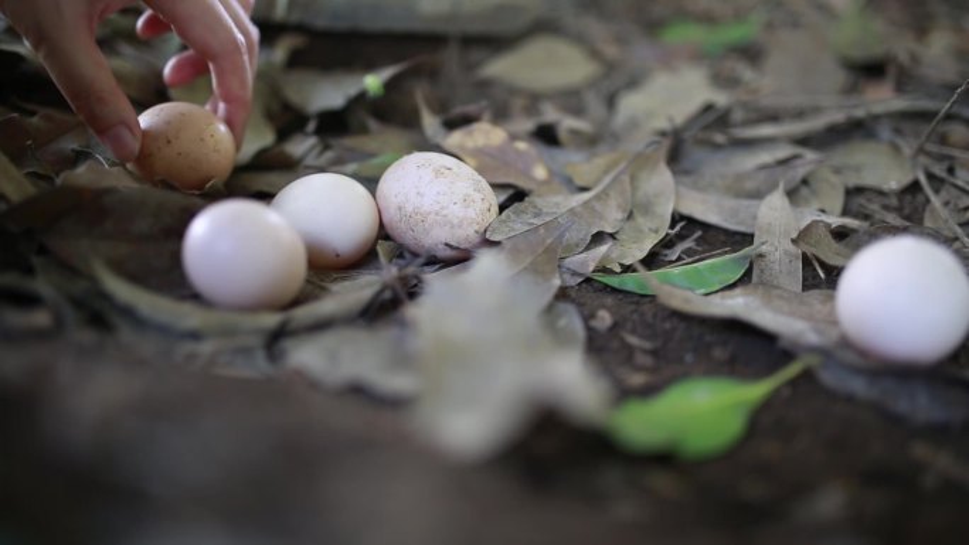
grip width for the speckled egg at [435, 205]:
2 in
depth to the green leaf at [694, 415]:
16 in
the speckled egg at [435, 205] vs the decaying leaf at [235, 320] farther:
the speckled egg
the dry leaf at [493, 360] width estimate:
2 in
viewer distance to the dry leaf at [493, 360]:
15 in
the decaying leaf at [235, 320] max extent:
4 in
